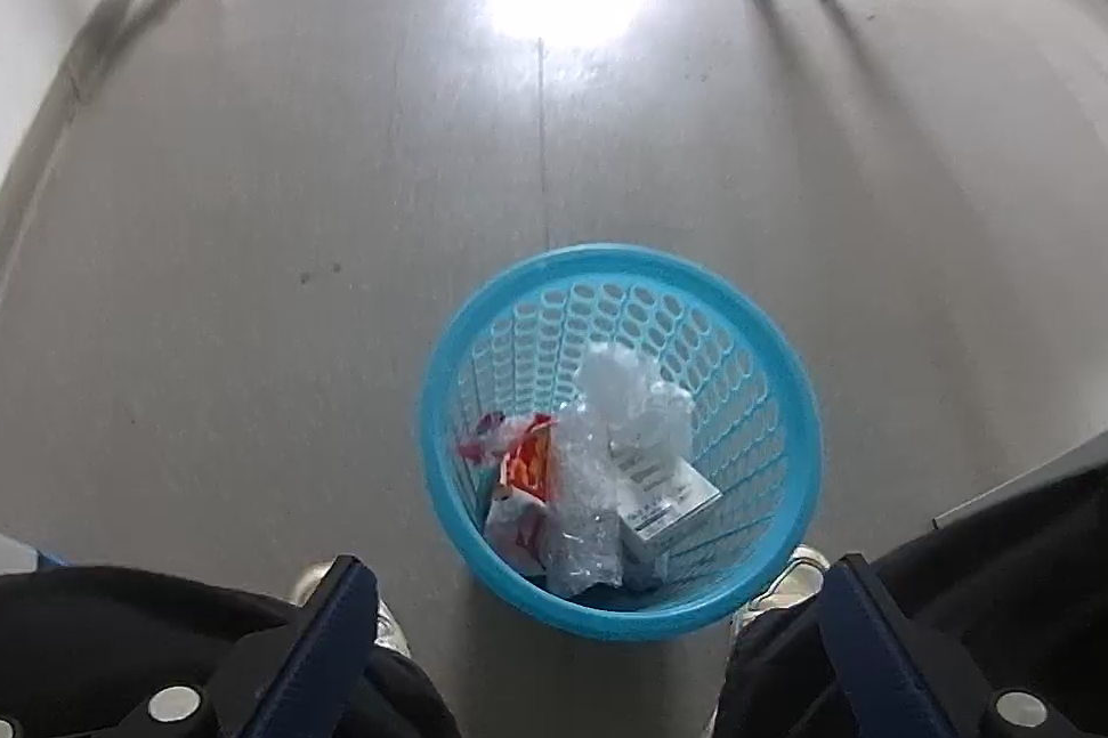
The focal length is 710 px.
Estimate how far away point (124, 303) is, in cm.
69.0
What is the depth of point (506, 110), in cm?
90.3
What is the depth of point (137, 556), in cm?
58.5
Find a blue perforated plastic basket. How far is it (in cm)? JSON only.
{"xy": [515, 342], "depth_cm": 55.2}
